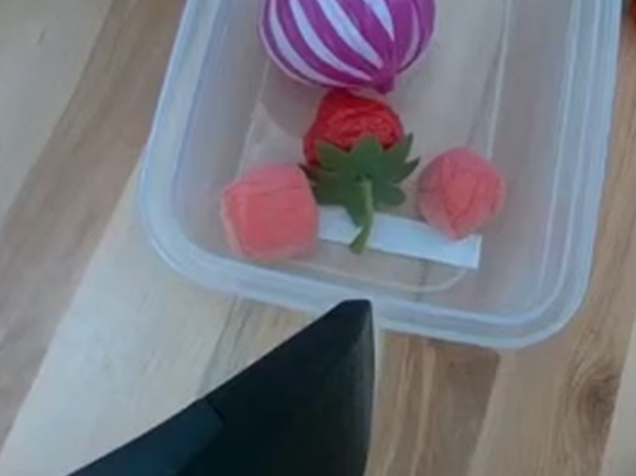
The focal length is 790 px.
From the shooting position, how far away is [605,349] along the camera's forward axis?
26.0 cm

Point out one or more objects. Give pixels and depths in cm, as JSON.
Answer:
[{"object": "striped purple ball", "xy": [349, 13], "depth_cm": 22.1}]

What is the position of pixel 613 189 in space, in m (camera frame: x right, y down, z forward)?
(0.108, -0.017, 0.274)

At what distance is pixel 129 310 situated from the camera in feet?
0.812

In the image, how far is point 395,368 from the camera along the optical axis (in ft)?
0.826

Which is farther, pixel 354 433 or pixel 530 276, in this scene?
pixel 530 276

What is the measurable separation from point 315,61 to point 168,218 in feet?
0.209

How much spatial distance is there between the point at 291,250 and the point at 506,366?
82 mm

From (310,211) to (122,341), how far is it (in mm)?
68

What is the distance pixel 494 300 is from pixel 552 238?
0.156 feet

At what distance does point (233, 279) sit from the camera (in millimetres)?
199

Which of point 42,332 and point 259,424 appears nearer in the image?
point 259,424

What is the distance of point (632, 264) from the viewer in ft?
0.880

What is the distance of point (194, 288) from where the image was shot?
251 mm

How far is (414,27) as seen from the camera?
9.06 inches

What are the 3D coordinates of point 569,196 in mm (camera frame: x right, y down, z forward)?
(72, -12, 217)

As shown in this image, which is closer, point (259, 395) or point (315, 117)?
point (259, 395)

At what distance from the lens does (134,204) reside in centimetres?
25.4
